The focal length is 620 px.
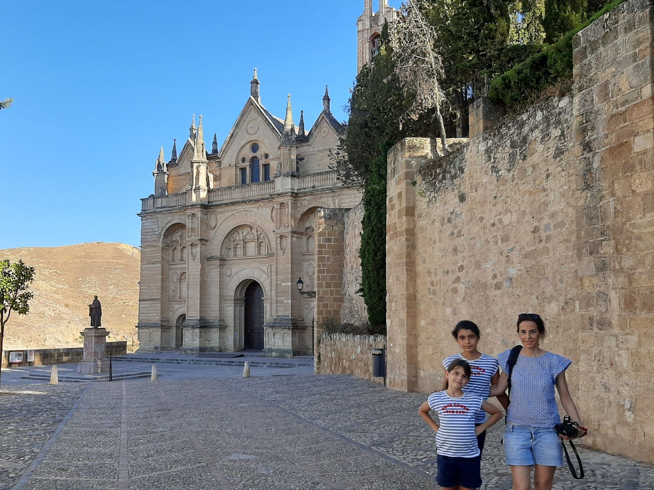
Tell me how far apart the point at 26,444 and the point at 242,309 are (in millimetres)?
28561

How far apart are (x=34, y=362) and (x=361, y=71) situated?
19.2 m

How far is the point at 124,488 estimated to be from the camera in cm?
534

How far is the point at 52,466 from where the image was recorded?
6230mm

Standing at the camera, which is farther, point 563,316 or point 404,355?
point 404,355

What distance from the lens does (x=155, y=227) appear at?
127 ft

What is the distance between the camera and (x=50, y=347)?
4379cm

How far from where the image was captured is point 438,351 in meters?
11.1

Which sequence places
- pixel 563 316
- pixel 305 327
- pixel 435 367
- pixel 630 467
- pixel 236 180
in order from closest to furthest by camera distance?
pixel 630 467
pixel 563 316
pixel 435 367
pixel 305 327
pixel 236 180

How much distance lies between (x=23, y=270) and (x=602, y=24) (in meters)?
13.2

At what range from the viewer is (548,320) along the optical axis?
304 inches

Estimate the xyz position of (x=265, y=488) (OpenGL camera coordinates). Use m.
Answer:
(-0.52, -2.07, -5.26)

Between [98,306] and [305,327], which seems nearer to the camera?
[98,306]

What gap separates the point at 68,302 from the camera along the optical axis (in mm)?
60911

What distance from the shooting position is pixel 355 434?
7715 mm

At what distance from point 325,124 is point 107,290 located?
45044mm

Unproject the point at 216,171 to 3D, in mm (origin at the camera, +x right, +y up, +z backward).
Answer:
(-6953, 4627, -38979)

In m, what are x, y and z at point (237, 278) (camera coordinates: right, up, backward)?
(-5.16, -1.96, -35.79)

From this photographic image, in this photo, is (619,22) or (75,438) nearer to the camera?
(619,22)

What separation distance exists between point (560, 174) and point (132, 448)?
6.01 metres

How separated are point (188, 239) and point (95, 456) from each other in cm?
3062

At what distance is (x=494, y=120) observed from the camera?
37.5 feet

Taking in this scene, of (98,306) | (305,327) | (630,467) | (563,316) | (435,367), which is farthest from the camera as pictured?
(305,327)
